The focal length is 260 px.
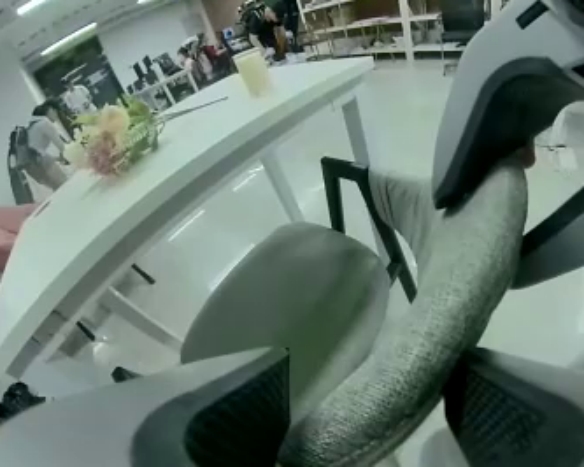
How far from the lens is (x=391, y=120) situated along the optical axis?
1.903 metres

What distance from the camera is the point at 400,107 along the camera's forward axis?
2.010m

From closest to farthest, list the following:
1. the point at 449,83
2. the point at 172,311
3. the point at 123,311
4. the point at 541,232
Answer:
the point at 541,232 → the point at 123,311 → the point at 172,311 → the point at 449,83

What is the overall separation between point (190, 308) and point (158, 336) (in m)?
0.316

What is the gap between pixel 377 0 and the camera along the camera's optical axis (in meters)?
2.895

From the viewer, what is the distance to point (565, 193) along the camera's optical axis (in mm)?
826

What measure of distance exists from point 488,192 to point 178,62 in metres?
5.738

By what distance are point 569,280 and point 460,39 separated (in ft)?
9.596

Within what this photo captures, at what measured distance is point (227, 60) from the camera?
444.7 centimetres

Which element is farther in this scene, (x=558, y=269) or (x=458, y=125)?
(x=458, y=125)

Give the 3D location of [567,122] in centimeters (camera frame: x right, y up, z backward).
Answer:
(189.2, 79.4, -111.8)

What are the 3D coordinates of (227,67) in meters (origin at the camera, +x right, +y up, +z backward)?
(-1.332, 3.015, -4.501)

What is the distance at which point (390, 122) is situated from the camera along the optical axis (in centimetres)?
188.9

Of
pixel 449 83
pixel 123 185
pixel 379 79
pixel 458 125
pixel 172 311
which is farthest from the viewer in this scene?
pixel 379 79

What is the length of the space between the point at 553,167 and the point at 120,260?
5.797ft

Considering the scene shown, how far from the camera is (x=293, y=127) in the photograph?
45.1 cm

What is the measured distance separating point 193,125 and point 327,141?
1.660m

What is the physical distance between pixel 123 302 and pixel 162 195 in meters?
0.731

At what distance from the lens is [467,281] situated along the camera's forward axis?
82 mm

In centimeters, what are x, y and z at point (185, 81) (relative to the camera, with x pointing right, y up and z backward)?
(-209.3, 272.3, -451.8)

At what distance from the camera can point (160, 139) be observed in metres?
0.490

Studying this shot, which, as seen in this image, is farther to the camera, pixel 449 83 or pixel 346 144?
pixel 449 83

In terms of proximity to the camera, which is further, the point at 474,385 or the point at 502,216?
the point at 502,216
